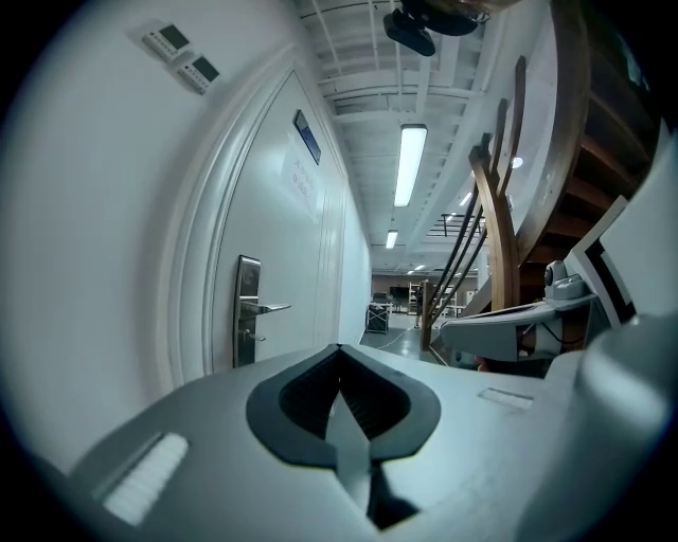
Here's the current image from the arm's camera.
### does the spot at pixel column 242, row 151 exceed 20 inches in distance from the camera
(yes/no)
No

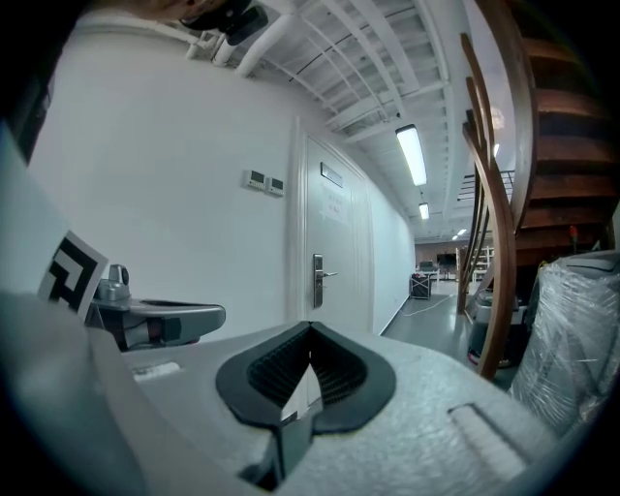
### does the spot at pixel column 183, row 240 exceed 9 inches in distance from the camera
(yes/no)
Yes

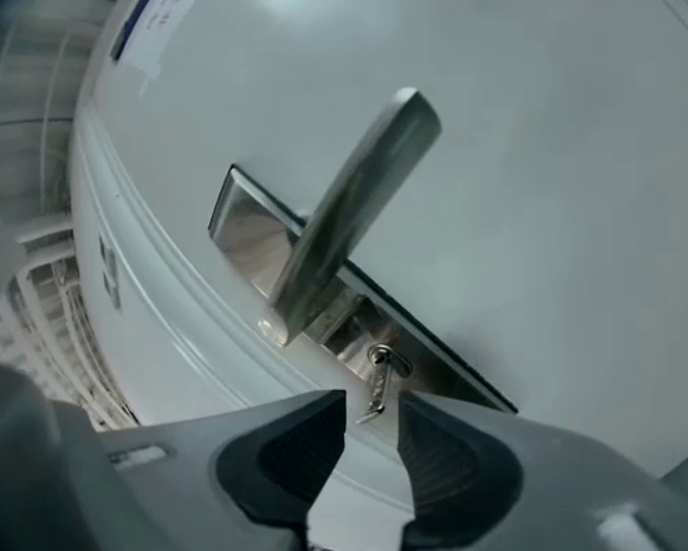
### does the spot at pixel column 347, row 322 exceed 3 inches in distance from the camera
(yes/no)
Yes

